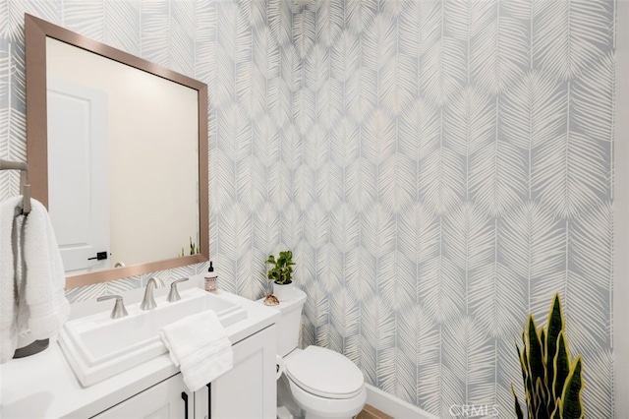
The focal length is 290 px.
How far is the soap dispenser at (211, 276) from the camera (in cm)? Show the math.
Edges: (211, 260), (211, 292)
True size: about 15.7 cm
Apparent size = 292 - 260 = 32 px
Depth = focal length * true size / apparent size = 290 * 15.7 / 32 = 142.3 cm
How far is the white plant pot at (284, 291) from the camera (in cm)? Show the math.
Edges: (273, 292), (293, 292)
True size: about 11.8 cm
Apparent size = 293 - 273 = 20 px
Depth = focal length * true size / apparent size = 290 * 11.8 / 20 = 171.1 cm
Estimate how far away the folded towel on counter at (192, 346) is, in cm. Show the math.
Edges: (184, 317), (215, 379)
True size: about 22.0 cm
Apparent size = sqrt((215 - 184)^2 + (379 - 317)^2) = 69 px
Depth = focal length * true size / apparent size = 290 * 22.0 / 69 = 92.5 cm
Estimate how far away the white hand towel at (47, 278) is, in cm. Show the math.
Edges: (37, 200), (45, 339)
True size: about 33.7 cm
Apparent size = sqrt((45 - 37)^2 + (339 - 200)^2) = 139 px
Depth = focal length * true size / apparent size = 290 * 33.7 / 139 = 70.3 cm
